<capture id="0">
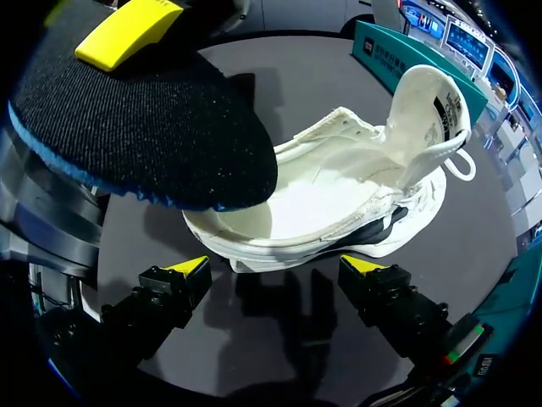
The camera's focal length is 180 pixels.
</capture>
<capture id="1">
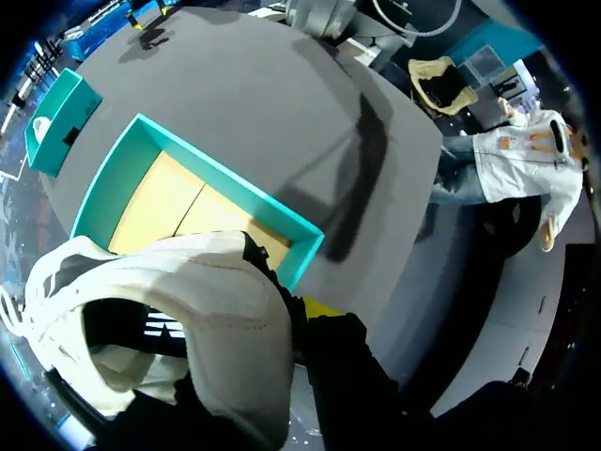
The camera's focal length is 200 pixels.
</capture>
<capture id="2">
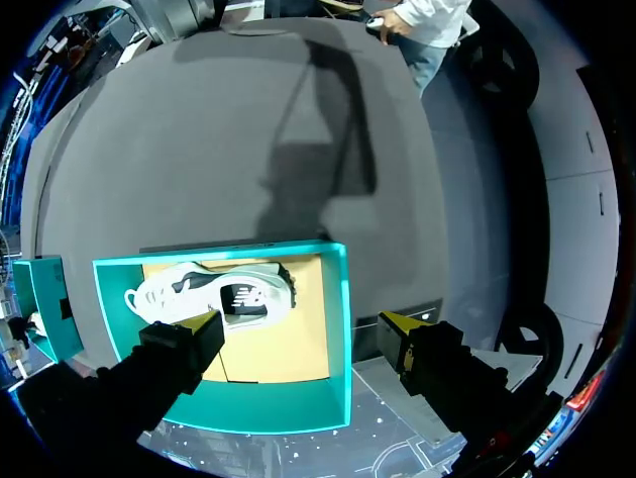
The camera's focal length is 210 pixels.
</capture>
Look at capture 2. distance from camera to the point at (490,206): 138.6 cm
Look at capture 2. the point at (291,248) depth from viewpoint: 22.6 cm
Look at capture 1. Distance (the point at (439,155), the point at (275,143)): 55.2 cm
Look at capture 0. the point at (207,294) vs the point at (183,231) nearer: the point at (207,294)
